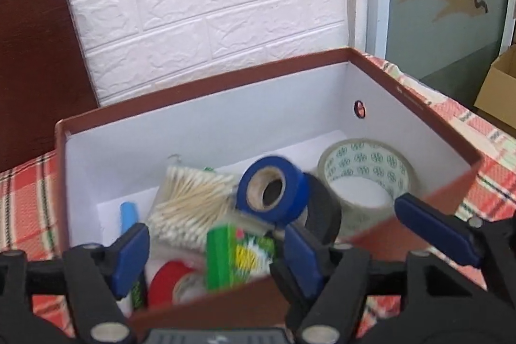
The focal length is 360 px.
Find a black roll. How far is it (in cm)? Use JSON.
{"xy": [325, 215], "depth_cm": 24.9}
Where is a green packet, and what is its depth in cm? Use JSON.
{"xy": [234, 256], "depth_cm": 21.8}
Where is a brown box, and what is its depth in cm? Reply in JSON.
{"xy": [376, 237], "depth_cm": 18.3}
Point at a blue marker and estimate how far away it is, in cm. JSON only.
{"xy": [128, 213], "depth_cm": 31.2}
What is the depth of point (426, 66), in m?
0.79
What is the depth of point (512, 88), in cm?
77.9
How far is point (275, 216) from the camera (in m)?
0.25
